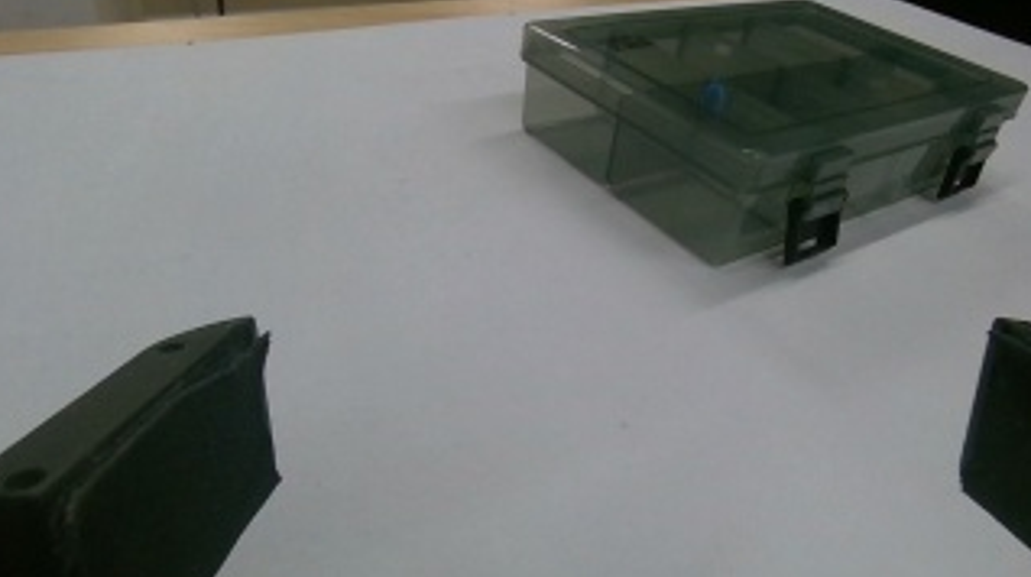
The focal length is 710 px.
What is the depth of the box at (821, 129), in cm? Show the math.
Real size ≈ 20.5 cm
Edges: (543, 142), (1003, 121)
Size in pixels = sqrt((1003 - 543)^2 + (142 - 121)^2) = 460 px
Depth = focal length * real size / size in pixels = 710 * 20.5 / 460 = 31.6 cm
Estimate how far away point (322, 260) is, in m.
0.23
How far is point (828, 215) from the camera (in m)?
0.26
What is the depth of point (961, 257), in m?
0.29
